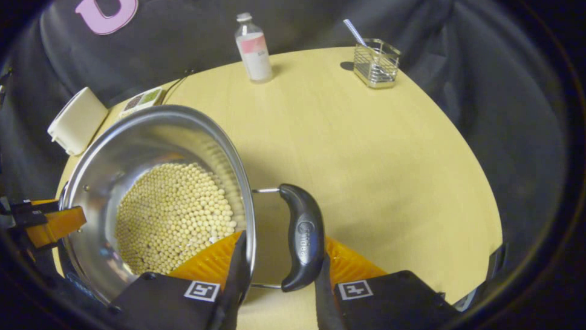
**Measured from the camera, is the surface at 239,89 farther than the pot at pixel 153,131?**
yes

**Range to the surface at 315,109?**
about 13.5 inches

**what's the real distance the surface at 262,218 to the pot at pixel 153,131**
about 7.1 inches

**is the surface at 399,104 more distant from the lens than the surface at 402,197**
yes

